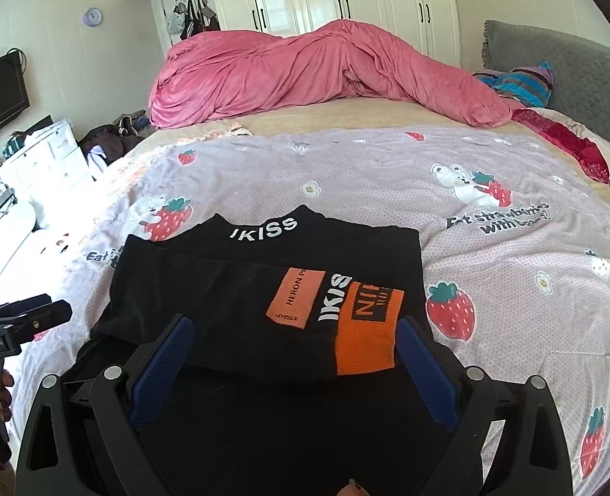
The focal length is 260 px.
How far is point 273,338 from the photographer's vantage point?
22.0 cm

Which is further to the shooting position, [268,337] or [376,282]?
[376,282]

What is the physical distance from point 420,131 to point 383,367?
0.624 m

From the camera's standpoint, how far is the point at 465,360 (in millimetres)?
186

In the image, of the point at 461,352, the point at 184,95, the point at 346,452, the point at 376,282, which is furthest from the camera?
the point at 184,95

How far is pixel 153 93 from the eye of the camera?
105.2cm

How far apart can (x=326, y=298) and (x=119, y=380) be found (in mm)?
205

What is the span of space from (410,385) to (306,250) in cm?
19.1

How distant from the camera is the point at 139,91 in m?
1.985

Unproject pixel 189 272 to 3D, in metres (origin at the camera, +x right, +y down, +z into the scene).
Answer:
(-0.138, 0.030, 0.290)

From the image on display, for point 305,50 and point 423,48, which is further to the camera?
point 423,48

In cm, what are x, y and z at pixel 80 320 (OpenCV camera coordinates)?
(-32.1, 10.5, 25.7)

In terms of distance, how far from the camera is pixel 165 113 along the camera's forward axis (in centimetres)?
106.0

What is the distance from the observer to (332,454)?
14.2 cm

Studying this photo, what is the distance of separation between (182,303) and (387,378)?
0.702 feet

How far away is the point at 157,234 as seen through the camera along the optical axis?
0.390 m

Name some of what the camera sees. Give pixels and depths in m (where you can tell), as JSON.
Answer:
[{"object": "black garment", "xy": [254, 309], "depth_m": 0.247}, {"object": "grey headboard", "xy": [571, 63]}, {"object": "pink duvet", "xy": [317, 71], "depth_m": 0.915}]

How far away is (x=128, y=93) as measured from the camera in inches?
71.80
